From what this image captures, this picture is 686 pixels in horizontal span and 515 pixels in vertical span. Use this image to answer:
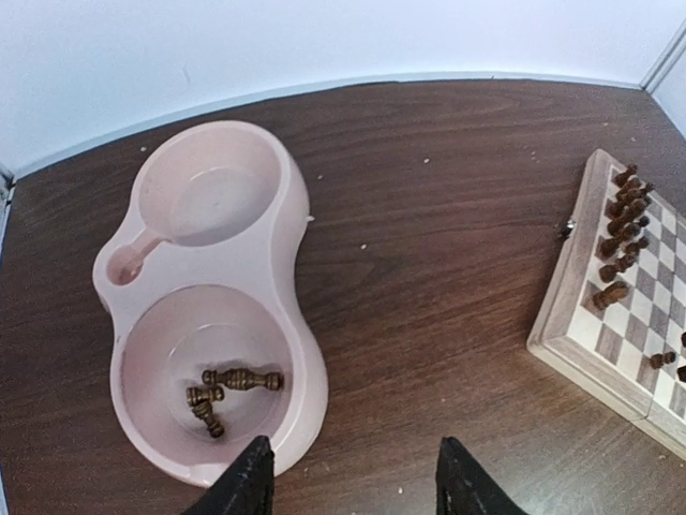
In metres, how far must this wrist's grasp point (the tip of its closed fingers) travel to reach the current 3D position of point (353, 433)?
0.168

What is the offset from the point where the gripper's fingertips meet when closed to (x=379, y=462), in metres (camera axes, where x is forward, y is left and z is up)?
(0.145, -0.019, -0.090)

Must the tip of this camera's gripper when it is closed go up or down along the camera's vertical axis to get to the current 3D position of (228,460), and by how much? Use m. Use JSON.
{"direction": "down", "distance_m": 0.069}

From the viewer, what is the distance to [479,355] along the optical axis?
0.910ft

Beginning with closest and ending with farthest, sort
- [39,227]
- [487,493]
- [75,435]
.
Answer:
[487,493]
[75,435]
[39,227]

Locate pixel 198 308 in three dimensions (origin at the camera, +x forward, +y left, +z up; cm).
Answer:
(24.8, 11.3, -3.0)

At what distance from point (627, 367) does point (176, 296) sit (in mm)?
379

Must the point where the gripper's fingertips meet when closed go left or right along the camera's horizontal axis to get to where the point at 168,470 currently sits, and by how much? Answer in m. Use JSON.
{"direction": "left", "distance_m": 0.115}

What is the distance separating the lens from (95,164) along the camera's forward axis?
332 mm

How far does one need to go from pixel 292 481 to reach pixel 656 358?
0.342 m

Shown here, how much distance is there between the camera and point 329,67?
399mm

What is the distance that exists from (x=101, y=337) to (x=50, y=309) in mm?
74

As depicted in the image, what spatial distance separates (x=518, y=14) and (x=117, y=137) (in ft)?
1.785

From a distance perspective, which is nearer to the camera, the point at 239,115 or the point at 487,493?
the point at 487,493

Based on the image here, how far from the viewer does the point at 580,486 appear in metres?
0.231

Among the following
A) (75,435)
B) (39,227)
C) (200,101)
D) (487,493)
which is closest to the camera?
(487,493)

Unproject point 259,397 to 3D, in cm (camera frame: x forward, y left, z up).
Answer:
(24.7, 6.8, -9.5)

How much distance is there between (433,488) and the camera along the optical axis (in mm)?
231

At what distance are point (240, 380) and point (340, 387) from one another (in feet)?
0.243

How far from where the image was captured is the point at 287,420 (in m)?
0.200

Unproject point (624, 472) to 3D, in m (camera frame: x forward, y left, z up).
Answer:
(0.235, -0.255, -0.192)

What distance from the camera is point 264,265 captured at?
24.0 centimetres

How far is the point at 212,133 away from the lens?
29.5 centimetres

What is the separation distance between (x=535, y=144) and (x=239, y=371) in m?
0.408

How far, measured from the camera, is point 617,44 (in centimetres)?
43.7

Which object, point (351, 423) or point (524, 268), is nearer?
point (351, 423)

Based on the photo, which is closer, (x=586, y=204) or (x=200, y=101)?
(x=586, y=204)
